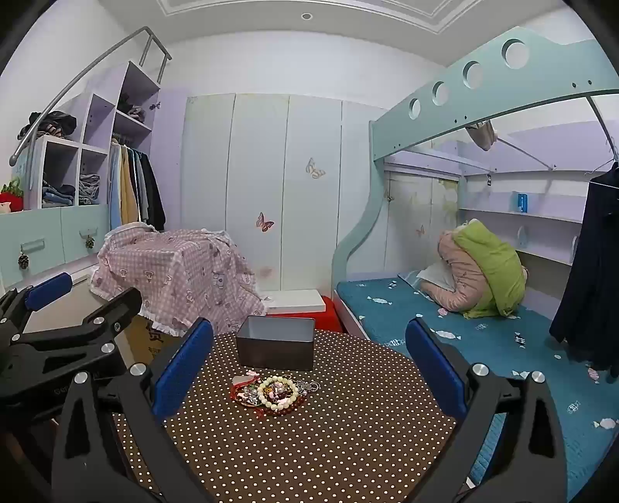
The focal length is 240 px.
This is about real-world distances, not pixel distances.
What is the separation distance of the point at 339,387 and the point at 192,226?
1.529 metres

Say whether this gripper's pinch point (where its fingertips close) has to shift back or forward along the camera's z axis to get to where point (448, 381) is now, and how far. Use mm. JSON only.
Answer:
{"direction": "back", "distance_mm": 61}

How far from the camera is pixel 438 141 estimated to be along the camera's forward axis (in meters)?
1.667

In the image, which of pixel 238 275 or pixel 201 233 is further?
pixel 238 275

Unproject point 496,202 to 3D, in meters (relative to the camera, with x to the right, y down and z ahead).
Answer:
(1.413, -0.377, 1.363)

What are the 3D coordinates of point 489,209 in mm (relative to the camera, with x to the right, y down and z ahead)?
(1328, -315, 1374)

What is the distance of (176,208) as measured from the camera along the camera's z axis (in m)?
1.443

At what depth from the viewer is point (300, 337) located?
19.08 inches

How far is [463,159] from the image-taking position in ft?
4.282

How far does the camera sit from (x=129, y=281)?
85.0 centimetres

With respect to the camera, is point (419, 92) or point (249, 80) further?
point (249, 80)

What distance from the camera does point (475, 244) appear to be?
1.177m

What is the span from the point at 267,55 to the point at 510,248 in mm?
2173

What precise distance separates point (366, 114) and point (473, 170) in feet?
3.340

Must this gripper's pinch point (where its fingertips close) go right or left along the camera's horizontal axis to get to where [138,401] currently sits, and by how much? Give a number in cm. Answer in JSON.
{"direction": "left", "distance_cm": 5.3}

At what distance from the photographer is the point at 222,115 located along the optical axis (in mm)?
1427

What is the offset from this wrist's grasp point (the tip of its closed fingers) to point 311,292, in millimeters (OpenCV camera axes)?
(16, 252, 1568)

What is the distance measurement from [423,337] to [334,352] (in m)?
0.413

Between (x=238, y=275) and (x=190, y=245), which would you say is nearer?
(x=190, y=245)

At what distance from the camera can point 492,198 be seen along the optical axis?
141.5 cm

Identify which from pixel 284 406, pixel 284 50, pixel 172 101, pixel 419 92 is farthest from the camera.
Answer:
pixel 284 50

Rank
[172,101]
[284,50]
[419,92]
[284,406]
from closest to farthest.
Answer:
[284,406] < [419,92] < [172,101] < [284,50]

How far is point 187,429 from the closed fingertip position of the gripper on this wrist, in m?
0.298

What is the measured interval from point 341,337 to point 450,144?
1.998m

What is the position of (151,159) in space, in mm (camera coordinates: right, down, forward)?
(-1104, -644, 1311)

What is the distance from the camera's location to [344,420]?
0.285 m

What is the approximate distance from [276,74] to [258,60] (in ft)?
0.681
